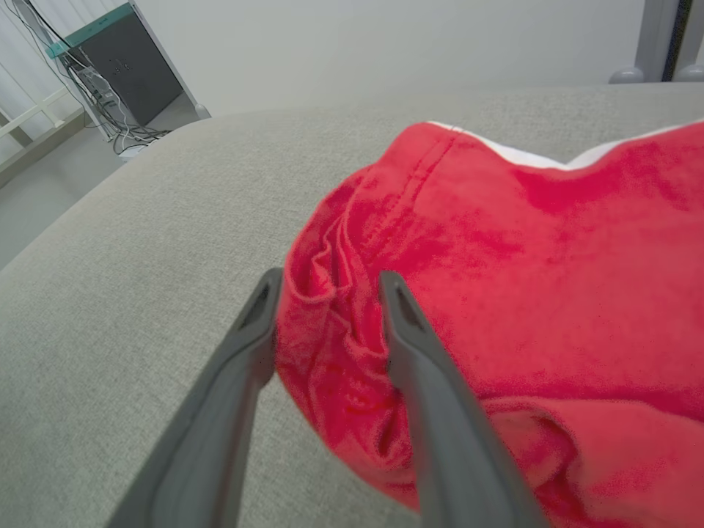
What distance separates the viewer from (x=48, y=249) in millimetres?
357

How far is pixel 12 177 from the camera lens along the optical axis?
6.610ft

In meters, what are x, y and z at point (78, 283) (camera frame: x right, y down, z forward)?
(-0.230, 0.016, 0.288)

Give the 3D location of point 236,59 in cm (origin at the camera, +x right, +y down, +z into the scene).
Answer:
(-26.8, -47.6, 80.7)

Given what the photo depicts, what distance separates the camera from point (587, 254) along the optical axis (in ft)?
0.406

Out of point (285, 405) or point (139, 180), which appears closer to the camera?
point (285, 405)

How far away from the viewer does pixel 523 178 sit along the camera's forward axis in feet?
0.496

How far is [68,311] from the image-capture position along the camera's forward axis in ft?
0.872

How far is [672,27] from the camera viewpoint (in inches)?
16.83

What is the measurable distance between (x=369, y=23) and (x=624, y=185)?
1.968ft

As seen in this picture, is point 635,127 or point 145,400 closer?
point 145,400

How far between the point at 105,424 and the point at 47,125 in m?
2.786

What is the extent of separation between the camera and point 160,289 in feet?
0.788

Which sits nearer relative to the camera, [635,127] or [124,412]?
[124,412]

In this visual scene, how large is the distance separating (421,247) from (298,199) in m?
0.149

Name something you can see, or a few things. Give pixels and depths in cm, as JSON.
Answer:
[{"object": "garment", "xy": [566, 257], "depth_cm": 12.5}]

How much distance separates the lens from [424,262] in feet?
0.429

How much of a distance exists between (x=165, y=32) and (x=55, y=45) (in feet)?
2.975
